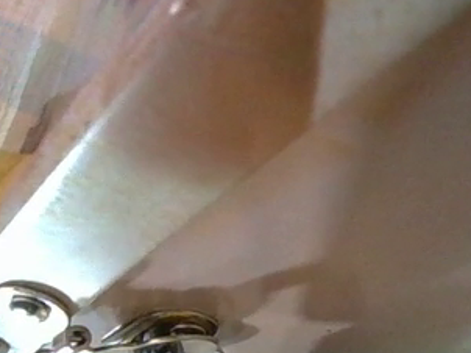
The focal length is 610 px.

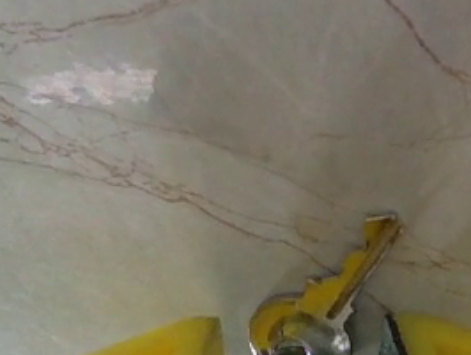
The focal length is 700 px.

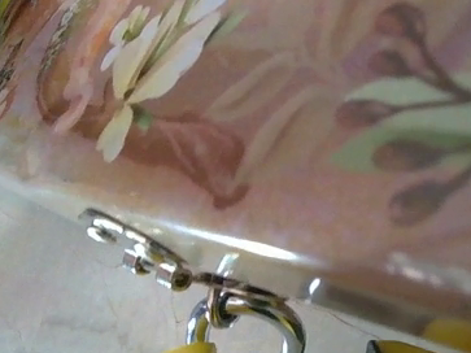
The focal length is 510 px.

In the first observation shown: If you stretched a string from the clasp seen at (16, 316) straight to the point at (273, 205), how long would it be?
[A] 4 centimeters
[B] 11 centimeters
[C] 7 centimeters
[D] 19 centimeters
[A]
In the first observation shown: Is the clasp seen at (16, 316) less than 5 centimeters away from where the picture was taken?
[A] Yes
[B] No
[B]
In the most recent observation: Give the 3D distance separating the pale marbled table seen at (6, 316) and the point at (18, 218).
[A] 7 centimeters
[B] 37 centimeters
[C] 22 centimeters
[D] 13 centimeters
[A]
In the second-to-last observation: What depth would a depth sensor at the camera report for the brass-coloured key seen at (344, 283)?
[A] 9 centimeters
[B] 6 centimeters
[A]
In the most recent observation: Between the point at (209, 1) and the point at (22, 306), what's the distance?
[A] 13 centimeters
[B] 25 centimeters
[B]
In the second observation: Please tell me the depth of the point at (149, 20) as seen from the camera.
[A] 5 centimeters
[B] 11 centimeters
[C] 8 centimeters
[C]
